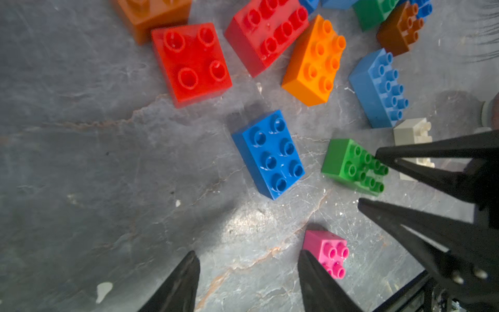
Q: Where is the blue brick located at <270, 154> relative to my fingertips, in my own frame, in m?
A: Right by 0.014 meters, up by 0.041 meters and forward by 0.036 meters.
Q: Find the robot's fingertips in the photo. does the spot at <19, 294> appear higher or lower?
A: Lower.
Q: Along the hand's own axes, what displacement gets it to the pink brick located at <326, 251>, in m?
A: Right by 0.063 meters, down by 0.037 meters and forward by 0.030 meters.
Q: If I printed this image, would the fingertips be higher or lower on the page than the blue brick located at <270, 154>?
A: Lower.
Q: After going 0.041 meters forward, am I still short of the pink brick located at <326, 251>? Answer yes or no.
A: No.
